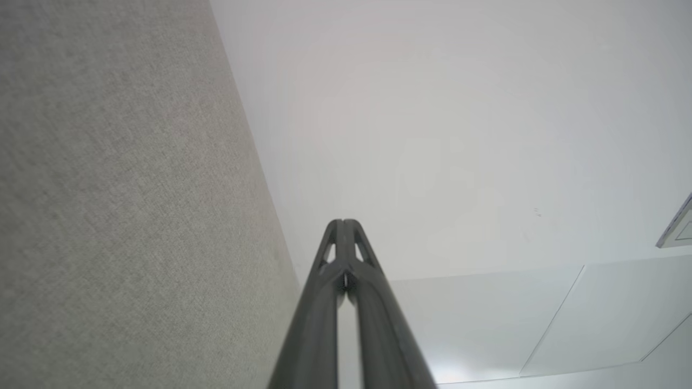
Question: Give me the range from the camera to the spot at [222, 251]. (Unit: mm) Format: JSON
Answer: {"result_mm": 248}

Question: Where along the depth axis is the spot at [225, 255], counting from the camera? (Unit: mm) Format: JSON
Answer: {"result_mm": 252}

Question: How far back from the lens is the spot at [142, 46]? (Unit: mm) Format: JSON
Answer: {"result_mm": 185}

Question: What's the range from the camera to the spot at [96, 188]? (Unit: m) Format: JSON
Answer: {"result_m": 0.143}

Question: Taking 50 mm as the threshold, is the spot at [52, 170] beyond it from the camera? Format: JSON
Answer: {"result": true}

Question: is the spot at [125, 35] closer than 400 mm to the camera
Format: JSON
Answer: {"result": true}

